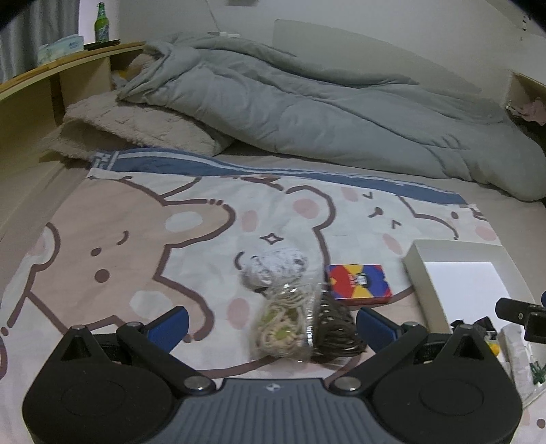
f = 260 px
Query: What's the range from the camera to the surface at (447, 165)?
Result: 0.661 meters.
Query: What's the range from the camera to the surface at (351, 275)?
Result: 0.354 meters.
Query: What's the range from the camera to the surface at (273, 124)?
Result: 0.584 meters.
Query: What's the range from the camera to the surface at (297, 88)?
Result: 0.650 meters.
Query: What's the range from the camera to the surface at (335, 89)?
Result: 0.683 meters.
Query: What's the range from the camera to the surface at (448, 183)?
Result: 0.665 meters.
